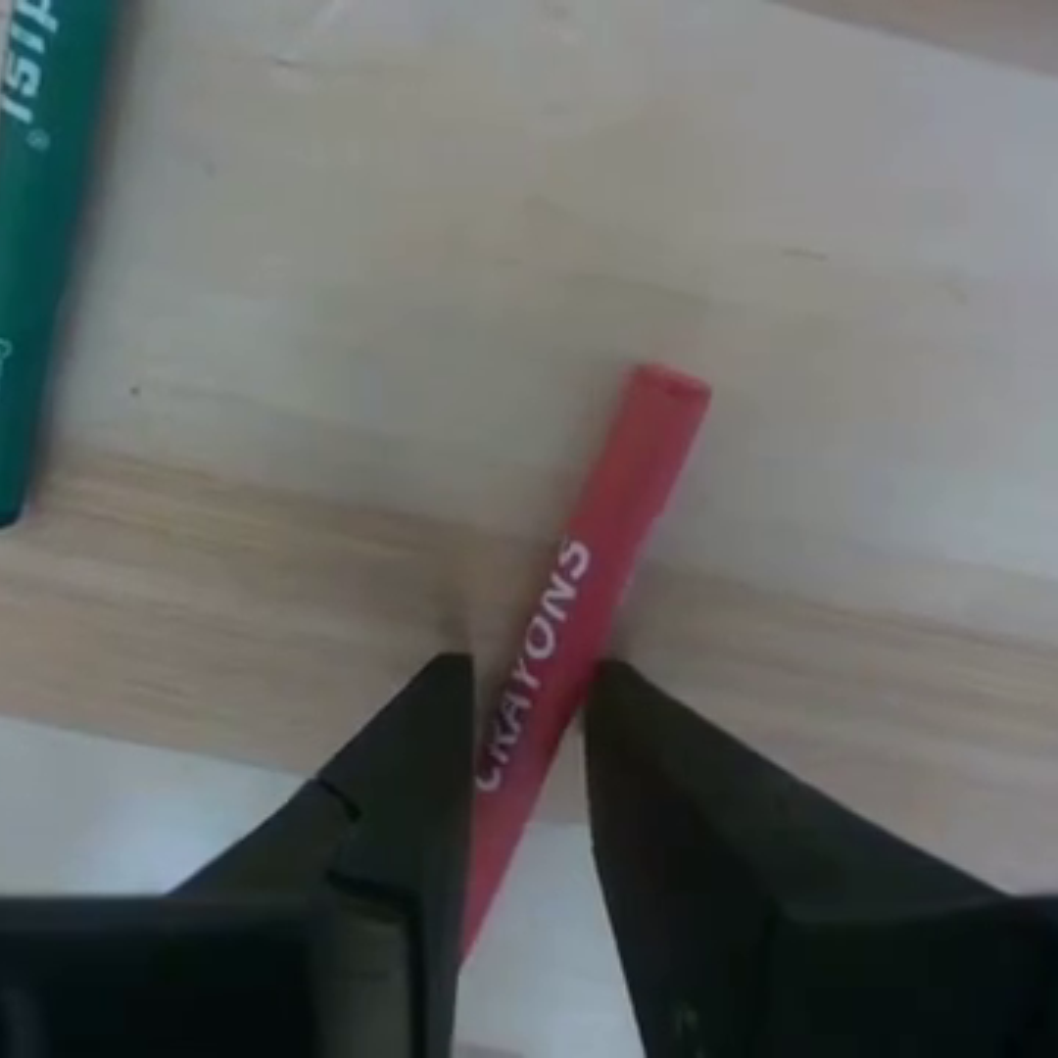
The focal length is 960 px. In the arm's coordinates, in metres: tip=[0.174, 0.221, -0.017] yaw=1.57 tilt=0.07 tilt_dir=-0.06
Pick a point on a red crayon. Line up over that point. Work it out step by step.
Red crayon: at (562, 636)
Spot straight below the gripper: (524, 700)
Gap right in the picture ≈ 0.003 m
Gap up in the picture ≈ 0.010 m
Picture right, in the arm's axes = (cos(yaw), sin(yaw)) = (cos(1.57), sin(1.57)) = (0.001, 1.000)
Picture up, in the arm's axes = (-sin(yaw), cos(yaw)) = (-1.000, 0.001)
Move = gap right * picture right + gap up * picture up = 0.003 * (0.001, 1.000) + 0.010 * (-1.000, 0.001) = (-0.010, 0.003) m
Target = tip + move = (0.174, 0.221) + (-0.010, 0.003) = (0.164, 0.224) m
Distance to move = sqrt((-0.010)^2 + 0.003^2) = 0.010 m
Lined up to begin with (within 0.02 m)? 0.010 < 0.02, so yes
